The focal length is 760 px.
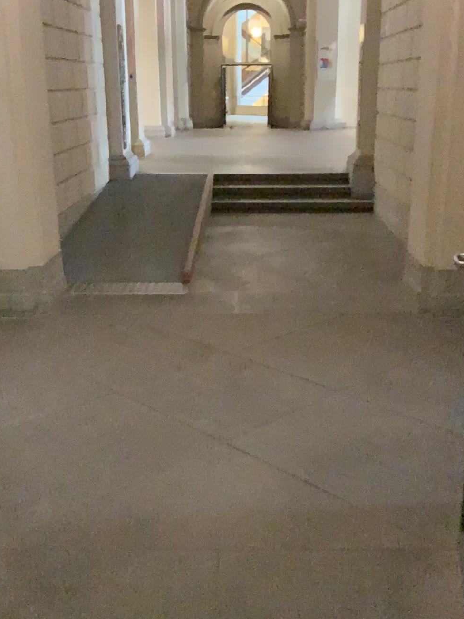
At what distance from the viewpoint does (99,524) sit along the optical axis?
2.79 meters

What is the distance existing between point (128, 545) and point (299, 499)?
2.29ft

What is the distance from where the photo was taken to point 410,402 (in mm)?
3787

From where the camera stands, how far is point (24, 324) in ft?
16.0

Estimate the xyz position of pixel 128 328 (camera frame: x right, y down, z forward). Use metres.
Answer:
(-0.66, 0.12, 4.84)

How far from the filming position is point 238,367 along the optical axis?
4250 millimetres

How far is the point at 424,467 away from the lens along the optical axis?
10.5 feet

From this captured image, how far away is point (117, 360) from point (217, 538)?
1.83 m

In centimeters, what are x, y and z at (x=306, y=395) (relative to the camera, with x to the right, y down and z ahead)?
(38, 44, 389)

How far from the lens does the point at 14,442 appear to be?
342 cm

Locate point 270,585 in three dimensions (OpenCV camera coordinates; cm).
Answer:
(13, 89, 246)

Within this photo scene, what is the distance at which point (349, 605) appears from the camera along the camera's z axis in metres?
2.35

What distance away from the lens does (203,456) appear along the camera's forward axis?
10.8 ft

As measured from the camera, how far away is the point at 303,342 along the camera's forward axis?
4.59 metres
